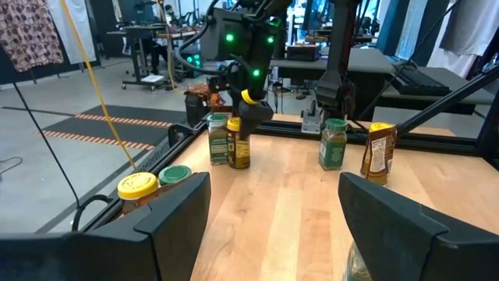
- With the gripper not moving, is it right or left that the separate green-lidded jar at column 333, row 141 must go in the image to align with it?
[a] right [b] left
- b
- Is the yellow lid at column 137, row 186 to the right of the fingers?
[a] No [b] Yes
- a
- Hey, can you tell me whether the yellow lid is closer to the camera or farther from it than the separate green-lidded jar?
[a] closer [b] farther
- a
- in the picture, is the yellow lid down or up relative to the separate green-lidded jar?
[a] down [b] up
- a
